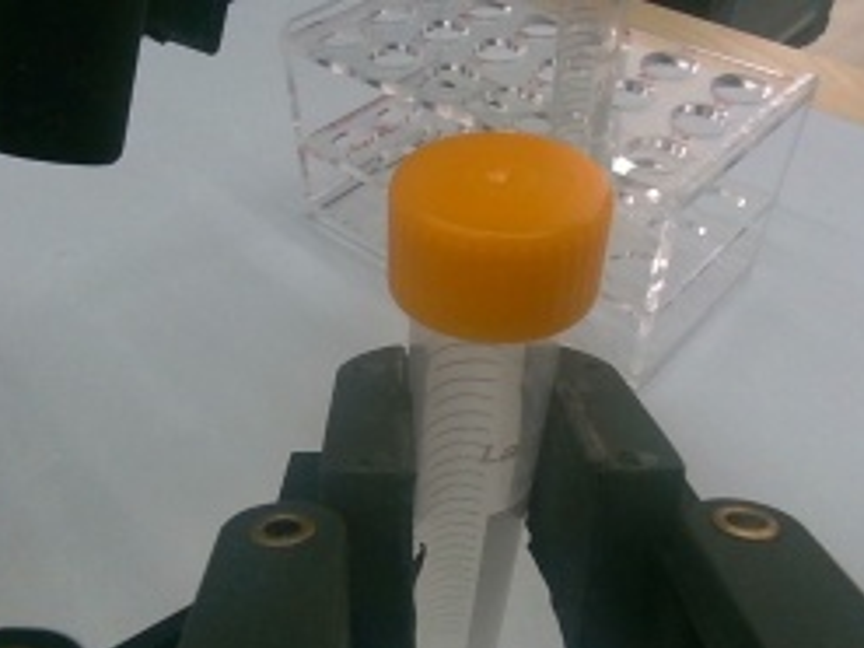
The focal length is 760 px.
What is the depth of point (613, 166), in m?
0.201
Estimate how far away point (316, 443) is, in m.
0.233
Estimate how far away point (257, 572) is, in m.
0.066
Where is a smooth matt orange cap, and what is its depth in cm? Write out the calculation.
Location: (501, 197)
Edges: (390, 238), (606, 238)
Size in pixels = 606 - 390 = 216 px
True size ~ 1.8 cm
Depth = focal length * true size / size in pixels = 760 * 1.8 / 216 = 6.3 cm
